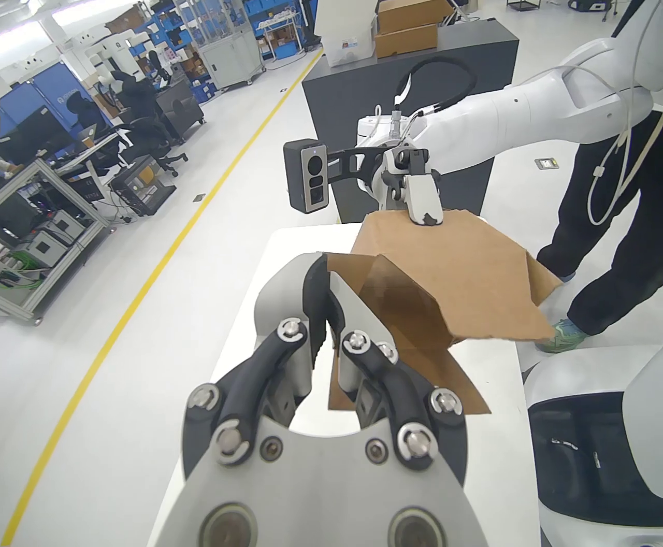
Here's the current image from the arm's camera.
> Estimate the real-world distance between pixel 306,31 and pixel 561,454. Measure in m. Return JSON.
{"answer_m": 7.61}
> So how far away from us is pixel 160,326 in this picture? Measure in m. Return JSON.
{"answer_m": 1.59}
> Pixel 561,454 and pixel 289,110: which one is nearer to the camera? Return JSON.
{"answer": "pixel 561,454"}
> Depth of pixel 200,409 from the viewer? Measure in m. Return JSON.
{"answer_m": 0.07}
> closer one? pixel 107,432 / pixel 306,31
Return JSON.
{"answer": "pixel 107,432"}
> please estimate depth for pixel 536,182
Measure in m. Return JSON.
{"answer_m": 1.47}
